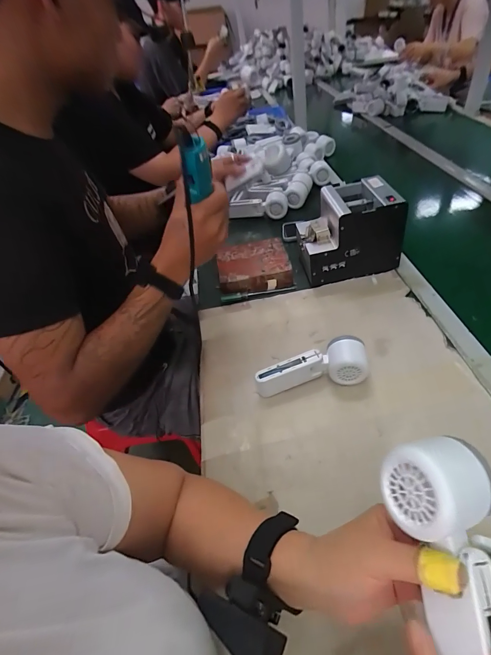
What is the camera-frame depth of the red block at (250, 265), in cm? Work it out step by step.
Edges: (217, 266), (292, 266)
Actual span parallel to the image plane ≈ 15.8 cm
Span in the image = 292 - 217 = 75 px
Focal length ≈ 330 px
Depth = focal length × actual span / span in the image = 330 × 15.8 / 75 = 69.5 cm
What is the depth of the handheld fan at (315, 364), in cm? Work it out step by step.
Edges: (255, 374), (367, 358)
Actual span parallel to the image plane ≈ 17.1 cm
Span in the image = √((367 - 255)² + (374 - 358)²) = 113 px
Depth = focal length × actual span / span in the image = 330 × 17.1 / 113 = 49.9 cm
